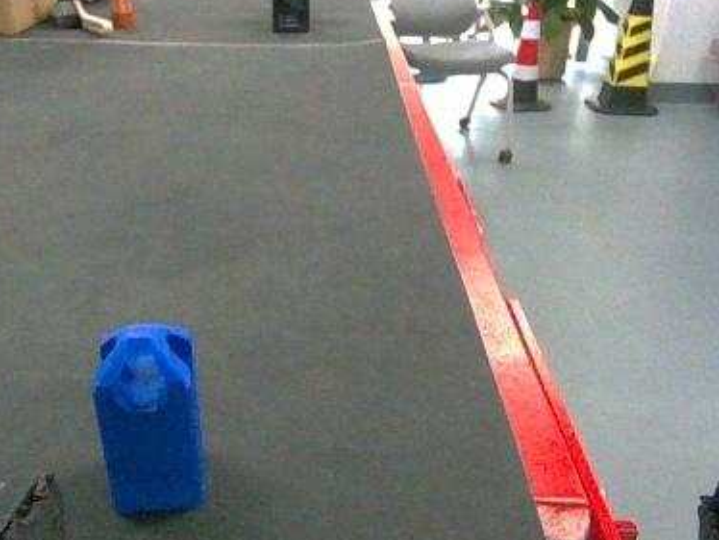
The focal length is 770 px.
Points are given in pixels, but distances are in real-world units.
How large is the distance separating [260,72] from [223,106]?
0.210 m

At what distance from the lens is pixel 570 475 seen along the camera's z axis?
43.8cm

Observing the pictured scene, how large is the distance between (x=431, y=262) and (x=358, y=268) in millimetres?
65

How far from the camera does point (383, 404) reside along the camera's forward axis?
0.478 meters

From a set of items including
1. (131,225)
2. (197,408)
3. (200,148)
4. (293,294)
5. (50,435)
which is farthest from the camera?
(200,148)

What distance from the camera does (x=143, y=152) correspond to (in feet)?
2.991

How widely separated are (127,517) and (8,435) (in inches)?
4.18

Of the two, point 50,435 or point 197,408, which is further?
point 50,435

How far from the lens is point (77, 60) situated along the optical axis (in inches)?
52.44

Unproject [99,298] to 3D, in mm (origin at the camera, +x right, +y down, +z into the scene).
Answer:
(-204, 23, 591)

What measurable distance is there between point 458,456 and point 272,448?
0.106 m

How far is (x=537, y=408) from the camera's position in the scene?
1.614ft

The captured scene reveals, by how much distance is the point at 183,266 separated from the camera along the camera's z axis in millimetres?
649

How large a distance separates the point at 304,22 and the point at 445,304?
45.42 inches

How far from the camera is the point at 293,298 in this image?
0.604m

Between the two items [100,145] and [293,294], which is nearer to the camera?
[293,294]

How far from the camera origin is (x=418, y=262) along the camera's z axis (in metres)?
0.675

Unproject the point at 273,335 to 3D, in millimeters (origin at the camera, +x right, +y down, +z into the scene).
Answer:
(-62, 47, 549)

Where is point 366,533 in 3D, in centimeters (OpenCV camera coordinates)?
(0.3, 13.2, 37.9)

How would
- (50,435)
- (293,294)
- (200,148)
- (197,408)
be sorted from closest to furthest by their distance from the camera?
(197,408), (50,435), (293,294), (200,148)

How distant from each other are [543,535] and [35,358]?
342 mm

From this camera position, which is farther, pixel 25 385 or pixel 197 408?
pixel 25 385

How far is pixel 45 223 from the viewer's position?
0.719 meters
